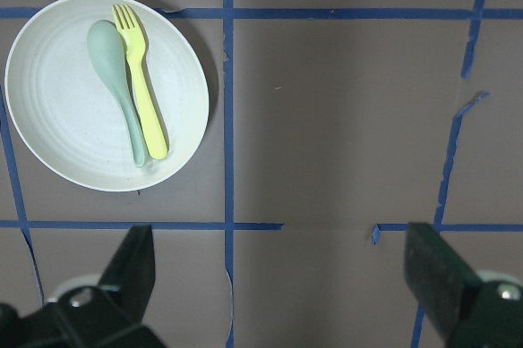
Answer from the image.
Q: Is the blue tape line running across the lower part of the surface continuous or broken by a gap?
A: Broken by a gap
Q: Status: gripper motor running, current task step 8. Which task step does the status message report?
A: Step 8
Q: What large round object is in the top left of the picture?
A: It is a white plate.
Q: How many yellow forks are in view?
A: One
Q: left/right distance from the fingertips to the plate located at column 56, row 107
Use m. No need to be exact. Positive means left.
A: 0.22
